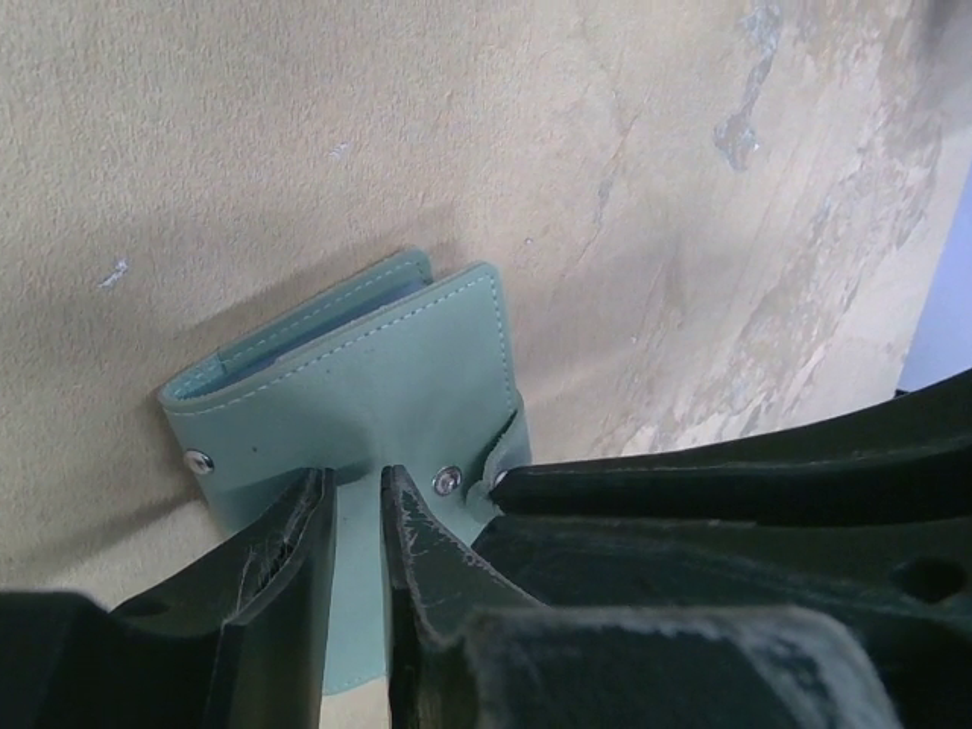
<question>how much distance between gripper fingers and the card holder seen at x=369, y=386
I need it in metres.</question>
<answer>0.022 metres.</answer>
